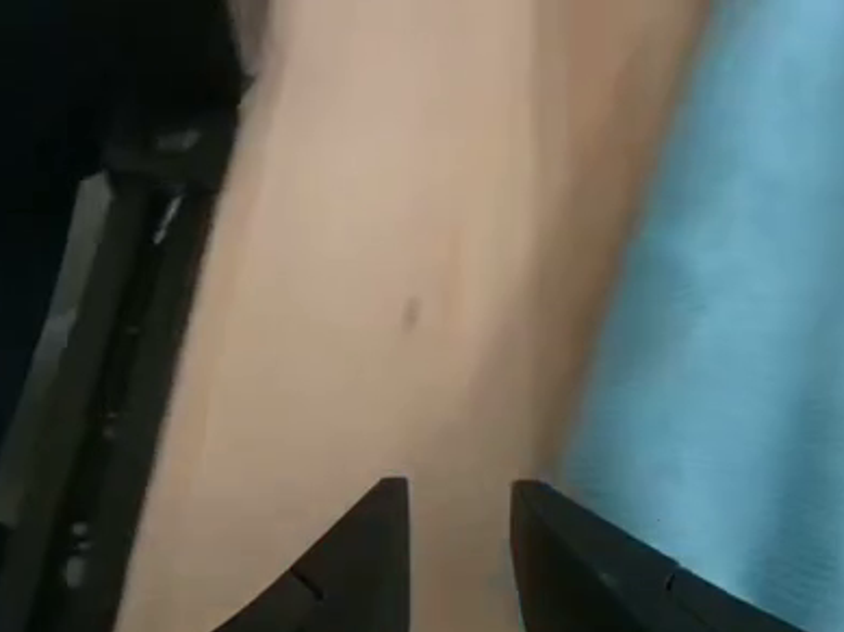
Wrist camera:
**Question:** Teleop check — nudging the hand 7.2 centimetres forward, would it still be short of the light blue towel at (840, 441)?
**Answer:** nope

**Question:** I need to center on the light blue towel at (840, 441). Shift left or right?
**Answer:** right

